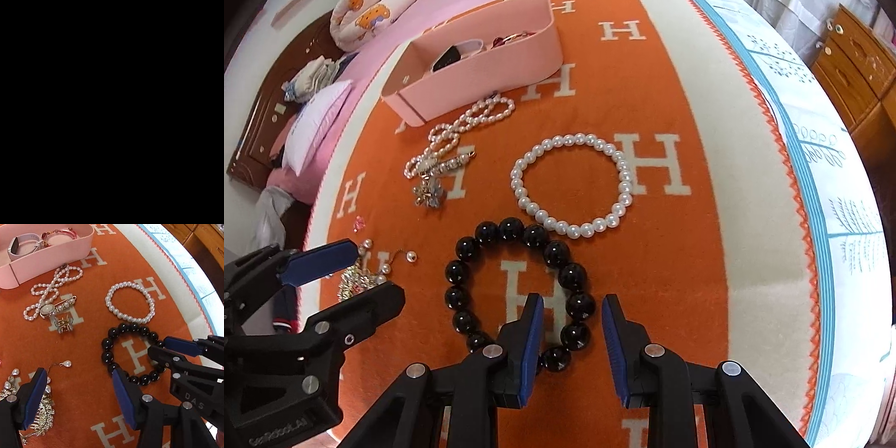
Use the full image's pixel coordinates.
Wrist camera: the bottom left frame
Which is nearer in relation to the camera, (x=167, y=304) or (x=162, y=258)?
(x=167, y=304)

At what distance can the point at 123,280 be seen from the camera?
0.704 ft

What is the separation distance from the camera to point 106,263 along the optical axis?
217mm

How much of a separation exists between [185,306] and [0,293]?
1.011 ft

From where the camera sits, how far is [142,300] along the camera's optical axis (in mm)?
214

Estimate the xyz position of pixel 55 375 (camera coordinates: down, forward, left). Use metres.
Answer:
(0.046, 0.150, 0.063)

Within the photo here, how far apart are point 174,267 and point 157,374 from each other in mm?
233

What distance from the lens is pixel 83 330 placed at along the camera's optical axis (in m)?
0.174

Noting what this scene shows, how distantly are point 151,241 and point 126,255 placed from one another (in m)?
0.111

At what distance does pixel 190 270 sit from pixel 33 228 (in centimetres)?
36.0

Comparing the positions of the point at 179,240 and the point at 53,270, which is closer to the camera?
the point at 53,270

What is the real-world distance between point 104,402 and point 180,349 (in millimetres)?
116

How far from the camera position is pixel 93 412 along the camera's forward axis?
0.151 meters

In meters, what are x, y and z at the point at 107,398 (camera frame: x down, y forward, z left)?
(0.075, 0.160, 0.002)

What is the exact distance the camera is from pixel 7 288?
15.7 centimetres

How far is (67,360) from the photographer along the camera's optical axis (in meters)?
0.157

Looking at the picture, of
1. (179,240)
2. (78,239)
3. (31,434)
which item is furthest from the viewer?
(179,240)

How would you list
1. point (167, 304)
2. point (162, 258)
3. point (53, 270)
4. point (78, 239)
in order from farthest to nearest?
point (162, 258), point (167, 304), point (53, 270), point (78, 239)

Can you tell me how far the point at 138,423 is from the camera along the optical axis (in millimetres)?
69

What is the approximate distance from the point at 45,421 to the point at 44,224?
32.5cm

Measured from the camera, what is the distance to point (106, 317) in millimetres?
188

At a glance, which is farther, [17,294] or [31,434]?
[17,294]

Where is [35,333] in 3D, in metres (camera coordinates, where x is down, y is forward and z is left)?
(-0.003, 0.156, 0.091)
